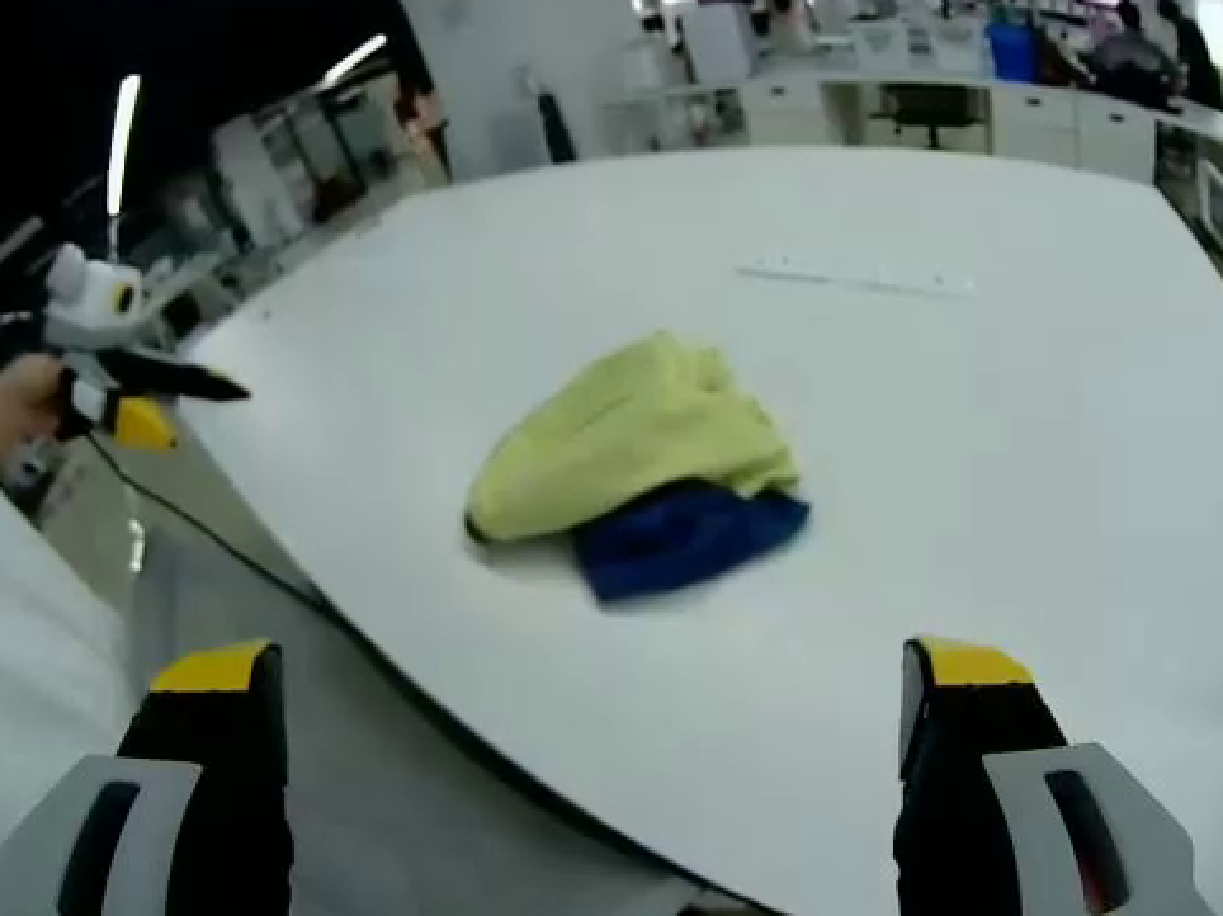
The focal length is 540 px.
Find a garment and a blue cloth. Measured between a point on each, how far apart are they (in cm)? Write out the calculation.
Garment: pixel (655, 414), depth ≈ 36.5 cm
Blue cloth: pixel (683, 534), depth ≈ 33.3 cm
Offset in the image plane ≈ 7.7 cm
Depth offset = 36.5 - 33.3 = 3.2 cm
Total distance = sqrt(offset in the image plane^2 + depth offset^2) = sqrt(7.7^2 + 3.2^2) = 8.3 cm
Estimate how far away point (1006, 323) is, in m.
0.422
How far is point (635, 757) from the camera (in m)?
0.261
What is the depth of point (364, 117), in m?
4.796
